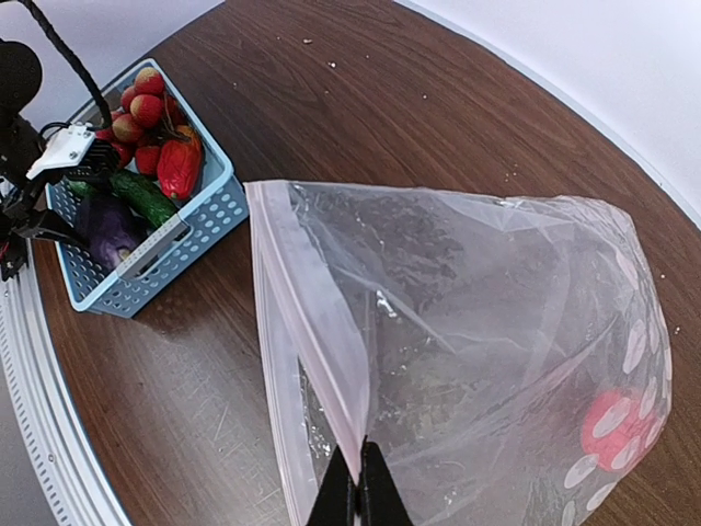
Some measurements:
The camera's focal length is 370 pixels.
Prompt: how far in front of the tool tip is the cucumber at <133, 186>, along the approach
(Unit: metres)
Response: 0.308 metres

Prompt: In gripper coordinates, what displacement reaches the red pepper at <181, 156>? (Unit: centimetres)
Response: left by 19.7 centimetres, up by 4.5 centimetres and forward by 32.3 centimetres

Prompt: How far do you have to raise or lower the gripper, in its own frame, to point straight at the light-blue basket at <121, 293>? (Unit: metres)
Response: down by 0.067 metres

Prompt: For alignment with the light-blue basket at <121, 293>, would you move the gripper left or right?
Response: left

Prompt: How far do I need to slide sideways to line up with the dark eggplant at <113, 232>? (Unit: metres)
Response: left by 0.257 metres

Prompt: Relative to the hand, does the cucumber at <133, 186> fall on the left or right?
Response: left

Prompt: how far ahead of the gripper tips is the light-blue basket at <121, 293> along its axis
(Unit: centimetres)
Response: 21.1 centimetres

